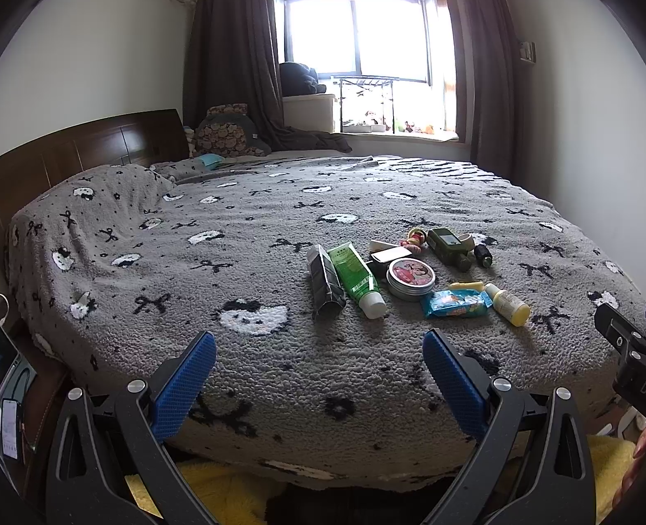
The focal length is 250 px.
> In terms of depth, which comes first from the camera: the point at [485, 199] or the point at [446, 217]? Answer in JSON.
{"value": "point at [446, 217]"}
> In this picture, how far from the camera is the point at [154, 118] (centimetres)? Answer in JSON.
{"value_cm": 117.0}
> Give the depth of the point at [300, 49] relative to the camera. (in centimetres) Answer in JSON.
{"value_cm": 184.2}
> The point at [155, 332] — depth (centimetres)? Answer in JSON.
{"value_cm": 29.1}
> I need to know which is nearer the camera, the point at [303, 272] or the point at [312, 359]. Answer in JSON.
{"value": "point at [312, 359]"}
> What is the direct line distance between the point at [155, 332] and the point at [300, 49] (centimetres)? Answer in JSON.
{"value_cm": 269.4}
